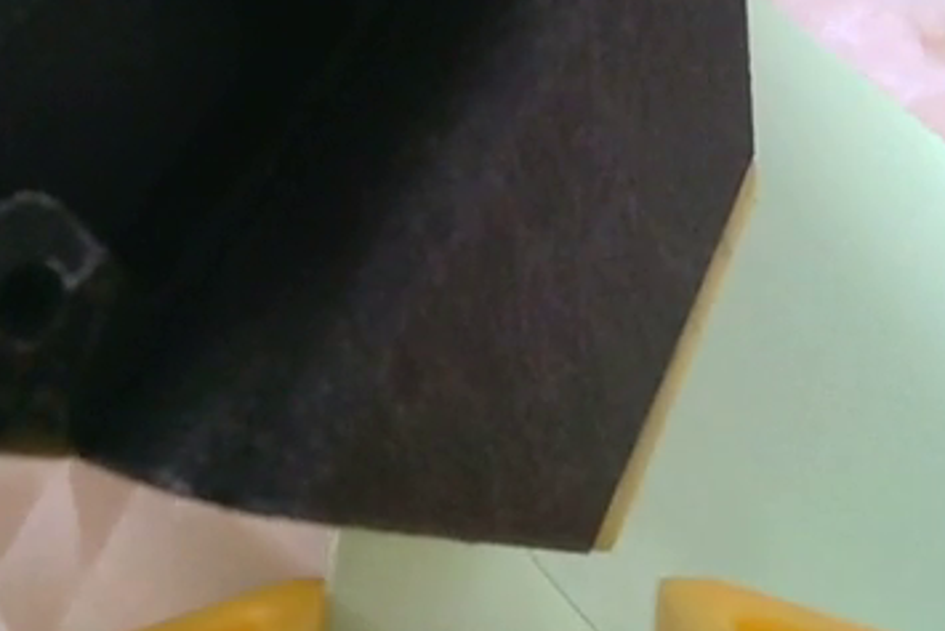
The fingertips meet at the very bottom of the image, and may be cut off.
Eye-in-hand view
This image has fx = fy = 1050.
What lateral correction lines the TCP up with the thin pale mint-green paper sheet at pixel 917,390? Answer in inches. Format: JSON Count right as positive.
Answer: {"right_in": 2.4}
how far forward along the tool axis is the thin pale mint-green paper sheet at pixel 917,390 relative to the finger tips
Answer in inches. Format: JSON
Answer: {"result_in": 2.2}
